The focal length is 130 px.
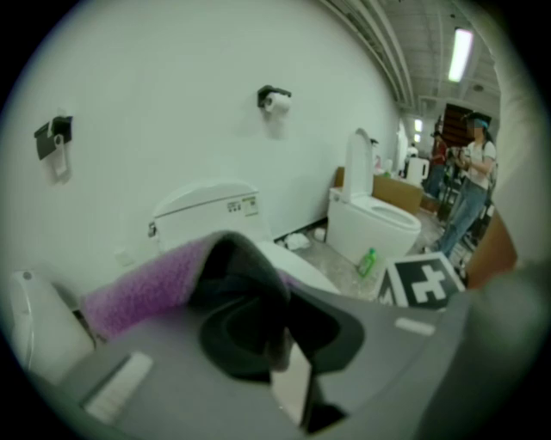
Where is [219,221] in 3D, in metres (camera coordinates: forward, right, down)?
(0.419, -0.189, 0.001)

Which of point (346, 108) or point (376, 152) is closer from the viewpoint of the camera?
point (346, 108)

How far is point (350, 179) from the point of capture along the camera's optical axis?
752 millimetres

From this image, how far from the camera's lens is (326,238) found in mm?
1106

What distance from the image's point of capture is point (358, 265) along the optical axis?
2.854 feet

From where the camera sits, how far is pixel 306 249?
1083mm

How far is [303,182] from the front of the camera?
0.99 m

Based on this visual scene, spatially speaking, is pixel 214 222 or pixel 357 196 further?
pixel 357 196

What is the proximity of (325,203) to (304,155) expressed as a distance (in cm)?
58.8

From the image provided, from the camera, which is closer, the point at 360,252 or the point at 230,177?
the point at 230,177

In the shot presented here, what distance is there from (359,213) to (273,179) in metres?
0.61

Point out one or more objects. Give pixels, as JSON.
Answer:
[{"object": "cloth", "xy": [145, 283]}]

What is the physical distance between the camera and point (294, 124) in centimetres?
72.8

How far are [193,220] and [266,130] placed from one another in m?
0.63

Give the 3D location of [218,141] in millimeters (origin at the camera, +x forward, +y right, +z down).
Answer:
(545, -277, -389)

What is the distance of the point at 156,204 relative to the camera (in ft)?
1.60

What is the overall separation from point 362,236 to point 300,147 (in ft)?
2.49

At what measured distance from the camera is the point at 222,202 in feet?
1.34
